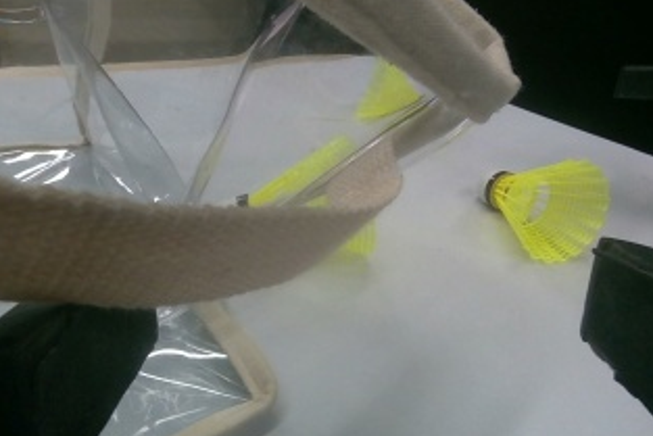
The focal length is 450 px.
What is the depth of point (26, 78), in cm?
38.6
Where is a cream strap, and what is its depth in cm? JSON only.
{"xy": [205, 255], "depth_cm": 6.3}
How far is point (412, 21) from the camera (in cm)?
7.3
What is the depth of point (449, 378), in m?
0.188
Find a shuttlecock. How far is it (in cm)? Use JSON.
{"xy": [549, 199], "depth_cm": 29.7}
